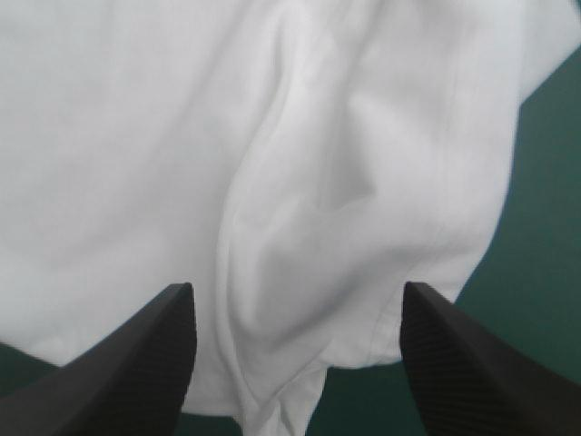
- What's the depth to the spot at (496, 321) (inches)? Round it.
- 7in
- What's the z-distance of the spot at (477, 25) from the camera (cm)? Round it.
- 16cm
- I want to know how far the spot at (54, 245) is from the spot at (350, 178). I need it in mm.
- 140mm
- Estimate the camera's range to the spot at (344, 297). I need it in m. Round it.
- 0.19m
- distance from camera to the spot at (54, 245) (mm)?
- 210mm
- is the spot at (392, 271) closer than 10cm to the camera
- no
